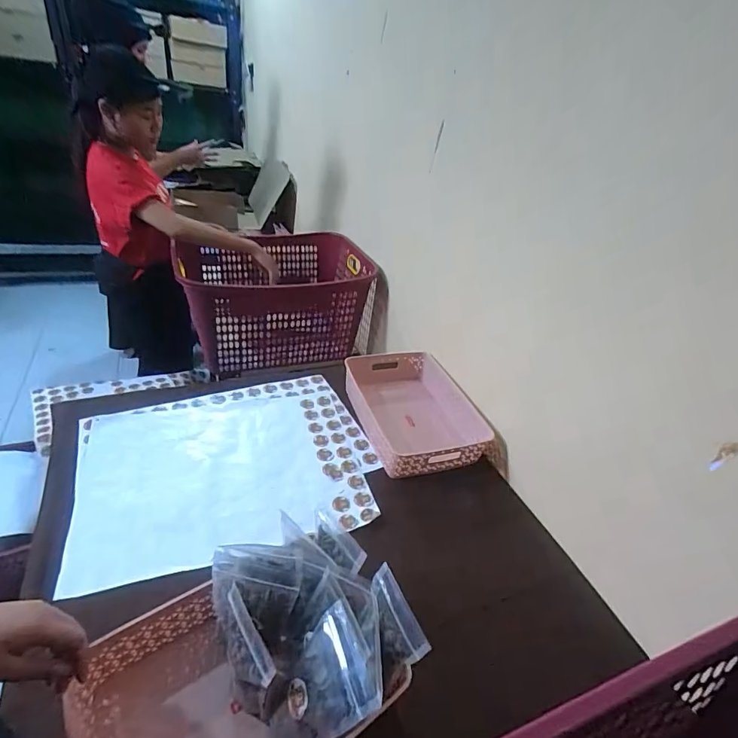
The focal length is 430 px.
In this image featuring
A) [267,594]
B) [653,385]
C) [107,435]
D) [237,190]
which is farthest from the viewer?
[237,190]

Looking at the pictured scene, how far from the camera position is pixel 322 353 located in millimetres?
1359

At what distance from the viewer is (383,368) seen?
1055 millimetres

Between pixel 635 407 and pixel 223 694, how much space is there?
754 millimetres

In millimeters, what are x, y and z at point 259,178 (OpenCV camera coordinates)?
(-622, -1084, 2416)

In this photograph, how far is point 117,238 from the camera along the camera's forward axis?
1342 millimetres

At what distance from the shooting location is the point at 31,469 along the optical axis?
1341mm

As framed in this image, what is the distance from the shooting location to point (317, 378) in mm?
1044

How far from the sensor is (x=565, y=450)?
31.72 inches

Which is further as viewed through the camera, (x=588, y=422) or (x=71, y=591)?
(x=588, y=422)

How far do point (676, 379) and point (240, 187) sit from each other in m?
2.51

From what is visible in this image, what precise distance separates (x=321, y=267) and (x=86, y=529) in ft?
3.61

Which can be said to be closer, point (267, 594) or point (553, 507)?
point (267, 594)

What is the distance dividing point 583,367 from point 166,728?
768 mm

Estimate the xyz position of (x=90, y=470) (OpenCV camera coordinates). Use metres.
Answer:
(-0.496, 0.181, 0.759)

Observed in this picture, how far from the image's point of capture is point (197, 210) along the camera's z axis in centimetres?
209.3

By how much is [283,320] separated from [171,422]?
475mm

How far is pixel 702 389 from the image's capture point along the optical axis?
2.326 ft

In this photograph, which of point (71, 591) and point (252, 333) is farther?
point (252, 333)

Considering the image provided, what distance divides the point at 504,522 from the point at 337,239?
1.10 meters

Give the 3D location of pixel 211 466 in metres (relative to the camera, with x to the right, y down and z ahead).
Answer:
(-0.293, 0.181, 0.791)

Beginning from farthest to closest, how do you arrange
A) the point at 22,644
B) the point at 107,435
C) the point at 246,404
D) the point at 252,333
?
the point at 252,333
the point at 246,404
the point at 107,435
the point at 22,644

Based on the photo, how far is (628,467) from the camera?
773 millimetres
